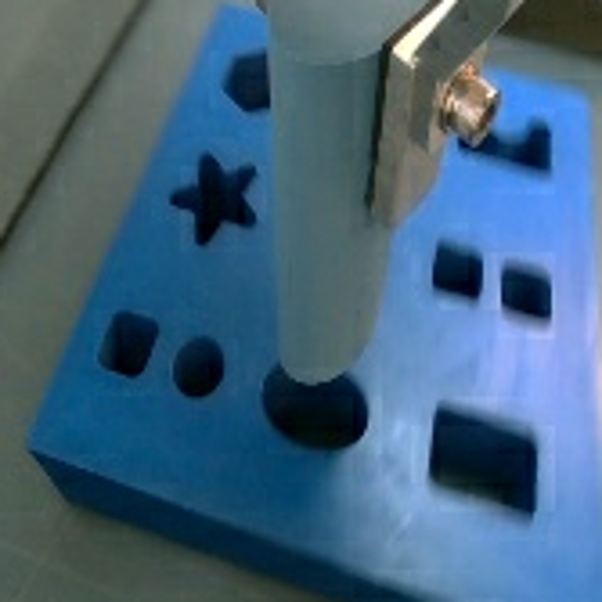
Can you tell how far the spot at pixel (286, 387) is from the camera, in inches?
Roughly 10.2 in.
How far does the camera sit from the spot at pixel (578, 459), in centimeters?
Looks like 23.0 cm.
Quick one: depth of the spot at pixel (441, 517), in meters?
Around 0.221 m.
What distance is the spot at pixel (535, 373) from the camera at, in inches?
9.7 in.
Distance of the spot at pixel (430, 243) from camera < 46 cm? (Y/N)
Y
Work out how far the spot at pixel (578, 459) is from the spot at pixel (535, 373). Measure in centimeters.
That's roughly 3.2 cm.
